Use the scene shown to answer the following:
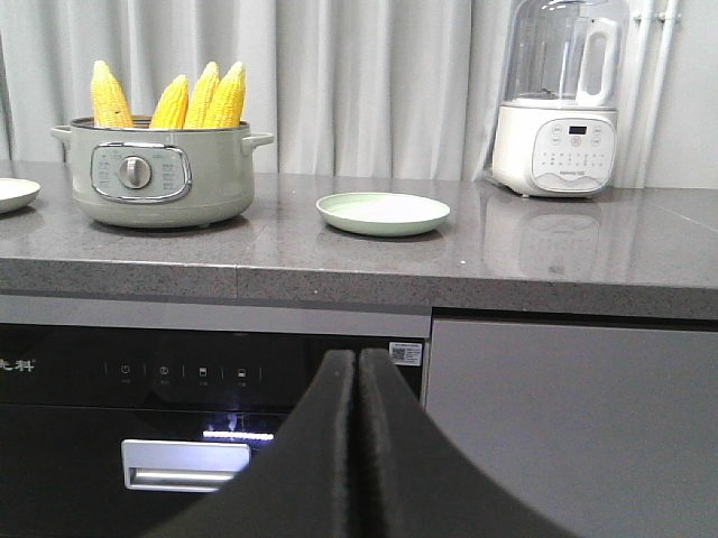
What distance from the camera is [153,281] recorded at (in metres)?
0.631

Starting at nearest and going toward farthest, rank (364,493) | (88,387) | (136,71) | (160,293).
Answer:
(364,493) < (160,293) < (88,387) < (136,71)

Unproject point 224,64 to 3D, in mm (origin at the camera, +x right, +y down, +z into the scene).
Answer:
(-295, -401, 1172)

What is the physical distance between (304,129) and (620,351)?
2.641ft

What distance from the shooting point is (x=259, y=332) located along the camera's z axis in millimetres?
662

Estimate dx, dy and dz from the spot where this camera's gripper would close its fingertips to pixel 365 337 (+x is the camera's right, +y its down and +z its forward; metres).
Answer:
(0.000, 0.071, 0.546)

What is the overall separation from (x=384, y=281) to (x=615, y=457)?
376 mm

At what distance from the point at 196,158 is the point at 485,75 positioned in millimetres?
706

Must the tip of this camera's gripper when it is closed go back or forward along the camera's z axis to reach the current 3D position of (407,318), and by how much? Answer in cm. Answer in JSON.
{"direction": "forward", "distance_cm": 53.4}

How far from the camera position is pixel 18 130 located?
1212mm

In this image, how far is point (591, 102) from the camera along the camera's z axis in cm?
101.7

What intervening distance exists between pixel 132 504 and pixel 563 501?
0.564m

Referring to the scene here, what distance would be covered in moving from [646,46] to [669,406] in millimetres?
782

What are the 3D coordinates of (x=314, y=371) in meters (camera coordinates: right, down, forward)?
(-0.061, 0.144, 0.680)

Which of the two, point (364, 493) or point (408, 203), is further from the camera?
point (408, 203)

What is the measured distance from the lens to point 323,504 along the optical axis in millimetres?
64

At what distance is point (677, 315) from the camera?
63.5 centimetres

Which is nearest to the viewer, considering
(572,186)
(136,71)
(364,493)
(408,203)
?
(364,493)

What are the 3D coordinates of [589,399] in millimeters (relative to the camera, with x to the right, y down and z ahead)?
(272, 177, 681)

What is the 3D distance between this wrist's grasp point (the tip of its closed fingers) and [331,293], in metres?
0.514

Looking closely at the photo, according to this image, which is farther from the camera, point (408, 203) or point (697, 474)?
point (408, 203)

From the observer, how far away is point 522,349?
2.171ft

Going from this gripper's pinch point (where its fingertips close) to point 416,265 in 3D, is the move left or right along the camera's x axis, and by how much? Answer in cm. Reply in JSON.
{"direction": "right", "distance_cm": 6.2}

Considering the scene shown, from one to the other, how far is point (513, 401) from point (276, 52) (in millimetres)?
844

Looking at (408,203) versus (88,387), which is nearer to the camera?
(88,387)

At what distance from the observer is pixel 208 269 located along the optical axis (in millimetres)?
626

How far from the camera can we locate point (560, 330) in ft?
2.140
